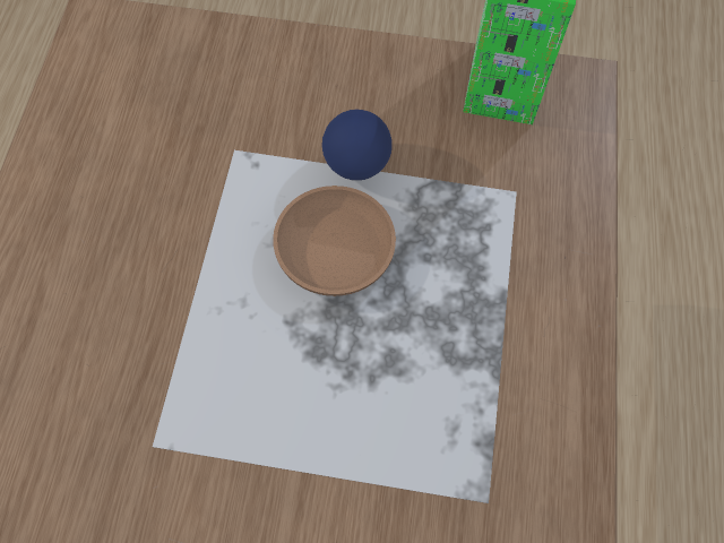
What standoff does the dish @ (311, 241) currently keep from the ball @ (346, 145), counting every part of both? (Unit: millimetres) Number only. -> 7
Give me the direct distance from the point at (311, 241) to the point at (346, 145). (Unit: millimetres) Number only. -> 81
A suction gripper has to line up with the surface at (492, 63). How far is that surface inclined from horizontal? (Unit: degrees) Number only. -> 90
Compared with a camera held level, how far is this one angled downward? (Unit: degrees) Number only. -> 64
